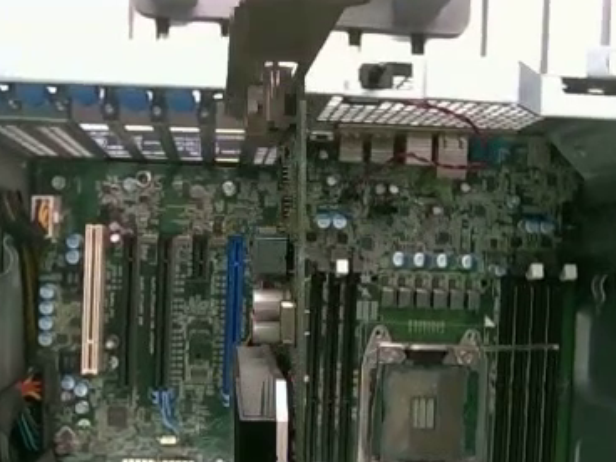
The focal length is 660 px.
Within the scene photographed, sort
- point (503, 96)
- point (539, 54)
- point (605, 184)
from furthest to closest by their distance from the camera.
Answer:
point (539, 54) > point (605, 184) > point (503, 96)

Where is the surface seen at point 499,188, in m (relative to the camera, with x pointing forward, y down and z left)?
(0.412, -0.025, -0.114)

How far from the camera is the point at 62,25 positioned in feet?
1.31

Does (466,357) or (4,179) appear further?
(466,357)

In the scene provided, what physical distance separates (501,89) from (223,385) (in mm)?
222

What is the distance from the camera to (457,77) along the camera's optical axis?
0.25m

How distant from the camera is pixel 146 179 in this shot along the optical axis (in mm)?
383

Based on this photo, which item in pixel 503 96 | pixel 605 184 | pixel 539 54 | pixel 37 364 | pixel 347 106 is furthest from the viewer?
pixel 539 54

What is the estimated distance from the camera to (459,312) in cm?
40.4

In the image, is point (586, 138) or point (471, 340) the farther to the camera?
point (471, 340)

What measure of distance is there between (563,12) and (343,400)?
28.2cm

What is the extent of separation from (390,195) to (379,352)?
0.306ft

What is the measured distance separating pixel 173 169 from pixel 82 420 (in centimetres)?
15.7

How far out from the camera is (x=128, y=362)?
37.2 centimetres

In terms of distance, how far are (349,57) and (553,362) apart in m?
0.25

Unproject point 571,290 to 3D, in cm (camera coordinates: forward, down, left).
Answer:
(41.0, 3.6, -15.7)

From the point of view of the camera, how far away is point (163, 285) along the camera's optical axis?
0.37 m

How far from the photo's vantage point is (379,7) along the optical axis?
42.5 cm

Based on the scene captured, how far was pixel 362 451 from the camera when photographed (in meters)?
0.39

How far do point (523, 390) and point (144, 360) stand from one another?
8.93 inches

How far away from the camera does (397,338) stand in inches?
15.64

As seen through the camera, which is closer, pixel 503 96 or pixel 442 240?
pixel 503 96

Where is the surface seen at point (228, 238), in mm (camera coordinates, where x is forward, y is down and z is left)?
(386, 5, 47)
